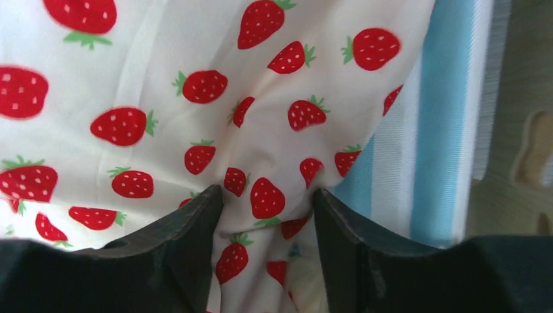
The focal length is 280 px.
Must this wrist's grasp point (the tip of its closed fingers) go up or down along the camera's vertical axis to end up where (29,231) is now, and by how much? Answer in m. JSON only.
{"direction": "down", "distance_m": 0.020}

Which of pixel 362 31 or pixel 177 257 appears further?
pixel 362 31

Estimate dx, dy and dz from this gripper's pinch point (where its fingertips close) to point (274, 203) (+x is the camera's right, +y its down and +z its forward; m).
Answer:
(0.003, 0.000, -0.029)

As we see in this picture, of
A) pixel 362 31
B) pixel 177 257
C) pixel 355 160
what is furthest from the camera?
pixel 355 160

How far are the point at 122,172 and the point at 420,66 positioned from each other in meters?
0.14

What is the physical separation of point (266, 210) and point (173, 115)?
59 millimetres

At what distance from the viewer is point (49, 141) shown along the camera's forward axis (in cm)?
12.6

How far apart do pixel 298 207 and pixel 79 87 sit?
0.11 meters

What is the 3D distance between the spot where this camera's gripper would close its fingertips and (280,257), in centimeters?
3.3

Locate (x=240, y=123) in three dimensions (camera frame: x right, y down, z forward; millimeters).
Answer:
(-14, -16, 124)

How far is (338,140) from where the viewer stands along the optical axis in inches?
4.96

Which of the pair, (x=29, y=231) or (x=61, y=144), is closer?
(x=61, y=144)

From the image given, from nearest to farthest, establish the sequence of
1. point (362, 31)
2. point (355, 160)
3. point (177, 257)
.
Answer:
1. point (177, 257)
2. point (362, 31)
3. point (355, 160)

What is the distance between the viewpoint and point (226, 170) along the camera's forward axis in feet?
0.43

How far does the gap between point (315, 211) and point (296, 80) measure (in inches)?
2.44

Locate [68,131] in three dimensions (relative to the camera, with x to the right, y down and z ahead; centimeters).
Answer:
(-9.3, -1.3, 12.6)

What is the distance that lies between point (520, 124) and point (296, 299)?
137 mm

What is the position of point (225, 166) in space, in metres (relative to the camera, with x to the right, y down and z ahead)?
(-0.023, 0.003, 0.134)

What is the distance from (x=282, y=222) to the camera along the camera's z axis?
0.424 ft

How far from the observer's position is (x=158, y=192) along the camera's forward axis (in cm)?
13.9

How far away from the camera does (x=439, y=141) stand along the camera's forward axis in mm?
124

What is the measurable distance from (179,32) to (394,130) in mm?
102

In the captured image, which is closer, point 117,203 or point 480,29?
point 480,29

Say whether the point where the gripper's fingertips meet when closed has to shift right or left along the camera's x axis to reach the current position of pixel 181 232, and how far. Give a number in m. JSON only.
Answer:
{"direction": "left", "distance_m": 0.025}

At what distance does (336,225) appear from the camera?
3.90 inches

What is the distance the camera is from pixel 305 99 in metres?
0.12

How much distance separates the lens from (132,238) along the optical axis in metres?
0.08
